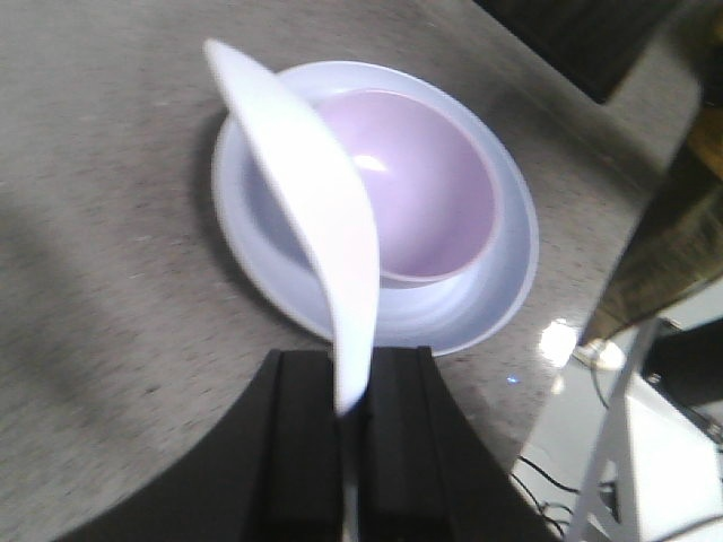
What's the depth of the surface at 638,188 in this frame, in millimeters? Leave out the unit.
501
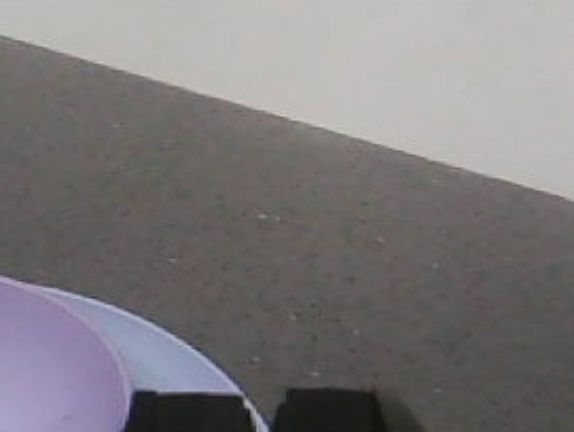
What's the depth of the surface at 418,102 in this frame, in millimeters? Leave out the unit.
683
